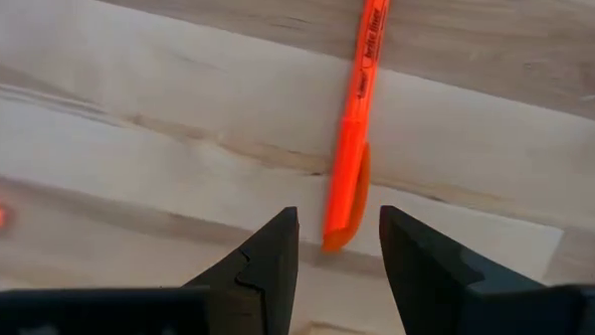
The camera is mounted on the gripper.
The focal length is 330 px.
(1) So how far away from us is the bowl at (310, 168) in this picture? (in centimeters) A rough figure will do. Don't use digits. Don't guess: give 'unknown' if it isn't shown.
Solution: unknown
(2) Let me know whether point (151, 20) is farther from the camera than 6 centimetres. (yes/no)
Solution: yes
(3) Point to the red pen. Don't guess: give 'unknown' if it isn't shown.
Solution: (352, 123)
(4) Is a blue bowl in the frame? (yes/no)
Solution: no
